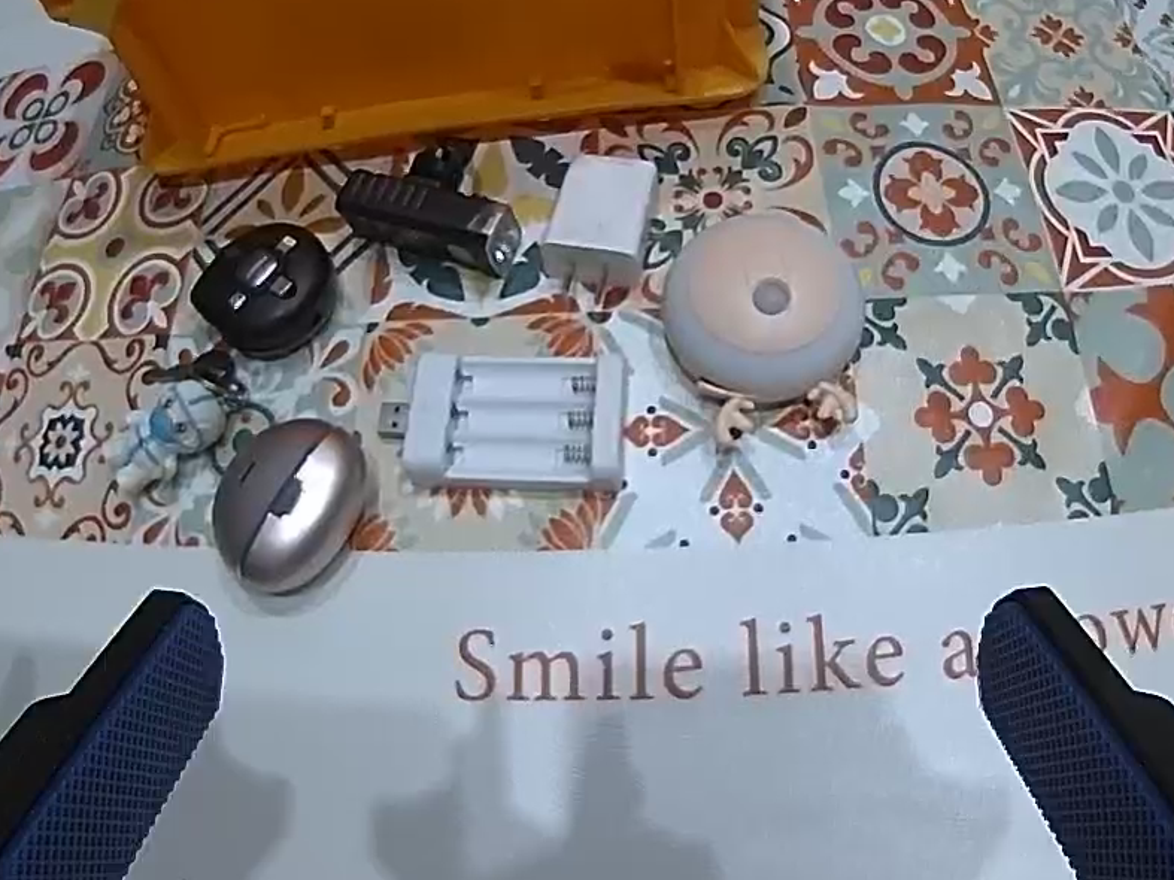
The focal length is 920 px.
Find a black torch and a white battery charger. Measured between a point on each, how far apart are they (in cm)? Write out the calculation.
Black torch: pixel (430, 215), depth ≈ 34.6 cm
White battery charger: pixel (519, 419), depth ≈ 32.4 cm
Difference across the image ≈ 8.4 cm
Depth difference = 34.6 − 32.4 = 2.2 cm
Straight-line distance = √(difference across the image² + depth difference²) = √(8.4² + 2.2²) = 8.7 cm
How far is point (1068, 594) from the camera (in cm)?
27.8
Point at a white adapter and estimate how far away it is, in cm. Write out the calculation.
Pixel: (601, 222)
Edge pixels: (585, 287), (607, 156)
Size in pixels = √((607 − 585)² + (287 − 156)²) = 133 px
Real size ≈ 5.3 cm
Depth = focal length × real size ÷ size in pixels = 920 × 5.3 ÷ 133 = 36.7 cm
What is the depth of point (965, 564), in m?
0.289
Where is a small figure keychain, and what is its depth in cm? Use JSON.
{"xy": [169, 431], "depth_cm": 31.5}
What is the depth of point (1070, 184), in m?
0.361
